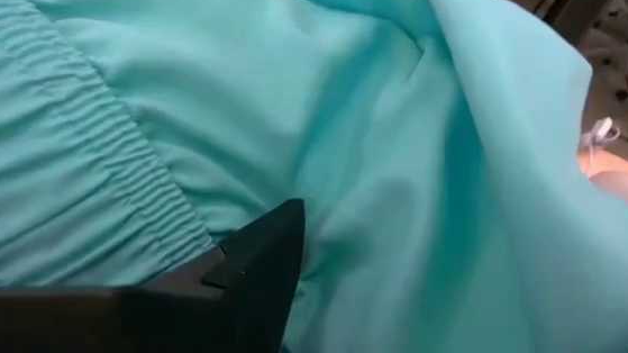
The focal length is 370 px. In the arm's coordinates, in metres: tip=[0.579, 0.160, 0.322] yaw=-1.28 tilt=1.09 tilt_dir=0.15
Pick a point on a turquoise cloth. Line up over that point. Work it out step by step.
Turquoise cloth: at (214, 92)
Spot straight below the gripper: (391, 219)
Gap right in the picture ≈ -0.062 m
Gap up in the picture ≈ 0.041 m
Picture right, in the arm's axes = (cos(yaw), sin(yaw)) = (cos(-1.28), sin(-1.28)) = (0.287, -0.958)
Picture up, in the arm's axes = (-sin(yaw), cos(yaw)) = (0.958, 0.287)
Move = gap right × picture right + gap up × picture up = -0.062 × (0.287, -0.958) + 0.041 × (0.958, 0.287) = (0.021, 0.071) m
Goal = tip + move = (0.579, 0.160) + (0.021, 0.071) = (0.600, 0.231) m
Length of the move = √(0.021² + 0.071²) = 0.074 m
Lined up already (within 0.02 m)? 0.074 ≥ 0.02, so no
